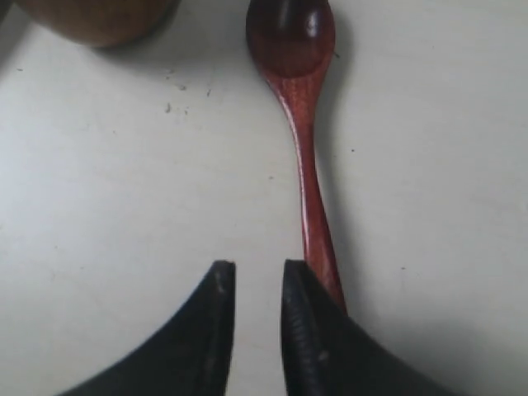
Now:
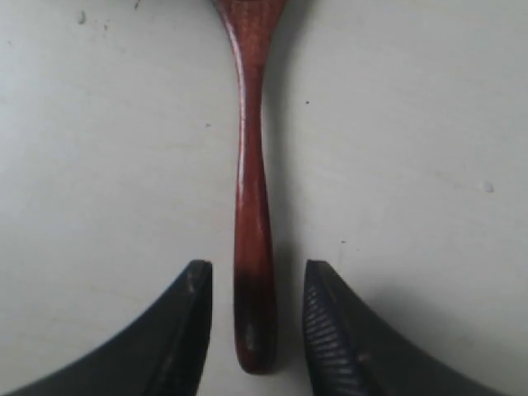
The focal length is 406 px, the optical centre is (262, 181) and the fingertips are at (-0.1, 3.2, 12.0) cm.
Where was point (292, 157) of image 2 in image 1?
[346, 197]
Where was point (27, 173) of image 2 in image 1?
[125, 231]
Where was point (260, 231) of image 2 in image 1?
[326, 259]
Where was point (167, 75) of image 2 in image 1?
[235, 142]
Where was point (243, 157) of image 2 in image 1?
[305, 198]
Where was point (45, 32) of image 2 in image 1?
[140, 121]
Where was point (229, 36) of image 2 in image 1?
[283, 106]
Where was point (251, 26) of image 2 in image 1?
[299, 96]
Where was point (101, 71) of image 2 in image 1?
[183, 145]
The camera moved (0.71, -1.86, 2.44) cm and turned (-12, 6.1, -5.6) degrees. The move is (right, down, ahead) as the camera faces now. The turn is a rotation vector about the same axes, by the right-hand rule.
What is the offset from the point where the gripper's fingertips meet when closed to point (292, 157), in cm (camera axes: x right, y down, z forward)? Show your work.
In image 1: (346, 197)
Lens distortion: small
With the camera's turn undone = (346, 197) rotated by (12, -6.1, 5.6) degrees = (305, 118)
Disparity in y = 118 - 157 = -39 px
Pixels from centre = 118 - 181 = -63 px
Depth = (focal length · move down - pixels from centre · move ahead) / disparity = (406 · (-1.86) - (-63) · 2.44) / (-39) = (-755.16 - (-153.72)) / (-39) = -601.44 / (-39) = 15.4 cm
Right of the camera = (x - centre x) · depth / focal length = (292 - 262) · 15.4 / 406 = 1.1 cm
Down from the camera = (y - centre y) · depth / focal length = (157 - 181) · 15.4 / 406 = -0.9 cm
From the fingertips = (right, down, depth) - fingertips = (1.1, -0.9, 15.4) - (-0.1, 3.2, 12.0) = (1.2, -4.1, 3.4) cm
Would the fingertips close on that exact spot? no
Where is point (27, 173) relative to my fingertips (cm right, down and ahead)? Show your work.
In image 1: (125, 231)
Lens distortion: small
With the camera's turn undone = (125, 231) rotated by (12, -6.1, 5.6) degrees = (75, 130)
Disparity in x = 75 - 27 = 48 px
Pixels from centre = 75 - 262 = -187 px
Depth = (focal length · move right - pixels from centre · move ahead) / disparity = (406 · 0.71 - (-187) · 2.44) / 48 = (288.26 - (-456.28)) / 48 = 744.54 / 48 = 15.5 cm
Right of the camera = (x - centre x) · depth / focal length = (27 - 262) · 15.5 / 406 = -9.0 cm
Down from the camera = (y - centre y) · depth / focal length = (173 - 181) · 15.5 / 406 = -0.3 cm
From the fingertips = (right, down, depth) - fingertips = (-9.0, -0.3, 15.5) - (-0.1, 3.2, 12.0) = (-8.9, -3.5, 3.5) cm
Would the fingertips close on that exact spot? no
